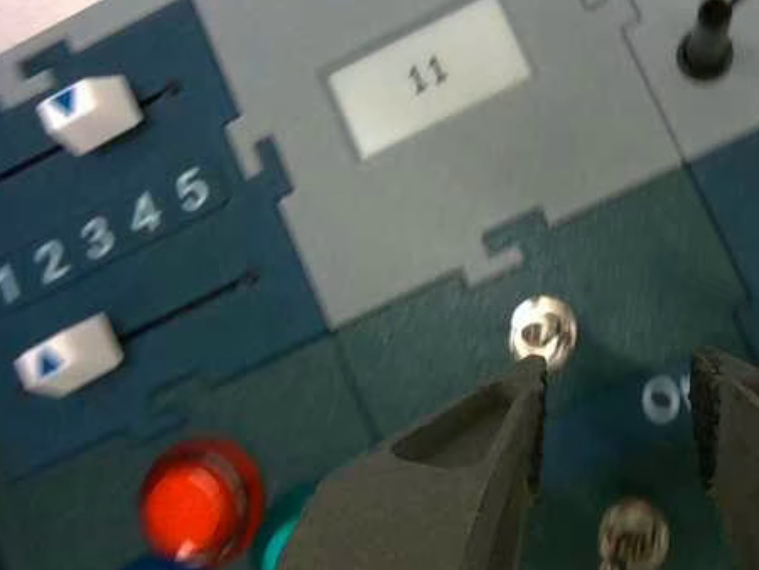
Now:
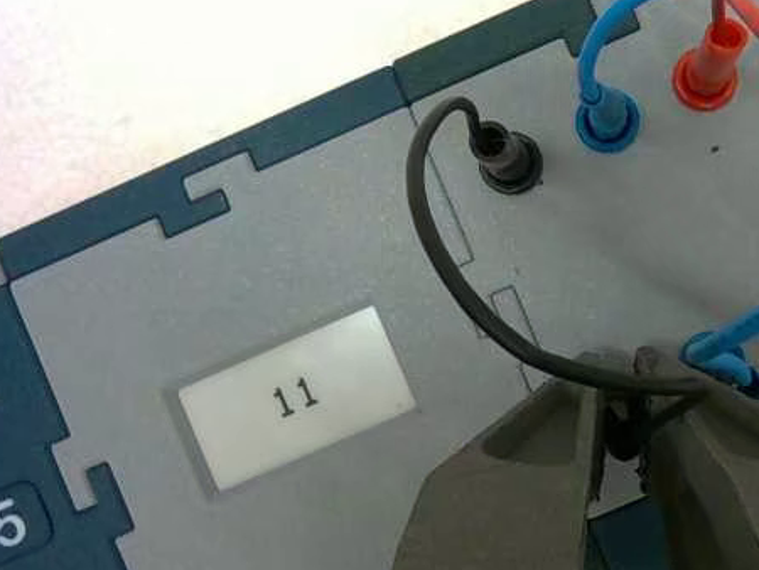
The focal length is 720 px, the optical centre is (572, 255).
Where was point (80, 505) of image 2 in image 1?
[248, 173]
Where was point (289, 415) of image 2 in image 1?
[423, 89]
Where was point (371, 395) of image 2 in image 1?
[493, 67]
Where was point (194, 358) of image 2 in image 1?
[343, 44]
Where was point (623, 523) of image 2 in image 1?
[717, 161]
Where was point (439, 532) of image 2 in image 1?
on the gripper
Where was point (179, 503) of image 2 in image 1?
[331, 167]
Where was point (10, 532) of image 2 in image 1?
[193, 198]
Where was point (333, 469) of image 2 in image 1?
[461, 130]
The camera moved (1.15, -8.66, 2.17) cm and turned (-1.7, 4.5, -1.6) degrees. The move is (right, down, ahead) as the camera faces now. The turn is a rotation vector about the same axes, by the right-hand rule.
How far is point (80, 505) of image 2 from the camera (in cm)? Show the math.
Match in image 1: (248, 173)
Lens distortion: small
Without the rotation = (248, 173) rotated by (1.7, -4.5, 1.6) degrees = (179, 137)
Disparity in y = 137 - 505 = -368 px
Pixels from centre = 137 - 255 = -118 px
Depth = (focal length * move down - pixels from centre * move ahead) / disparity = (720 * (-8.66) - (-118) * 2.17) / (-368) = (-6235.2 - (-256.06)) / (-368) = -5979.14 / (-368) = 16.2 cm
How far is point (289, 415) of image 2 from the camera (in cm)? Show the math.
Match in image 1: (423, 89)
Lens distortion: small
Without the rotation = (423, 89) rotated by (1.7, -4.5, 1.6) degrees = (367, 58)
Disparity in y = 58 - 415 = -357 px
Pixels from centre = 58 - 255 = -197 px
Depth = (focal length * move down - pixels from centre * move ahead) / disparity = (720 * (-8.66) - (-197) * 2.17) / (-357) = (-6235.2 - (-427.49)) / (-357) = -5807.71 / (-357) = 16.3 cm
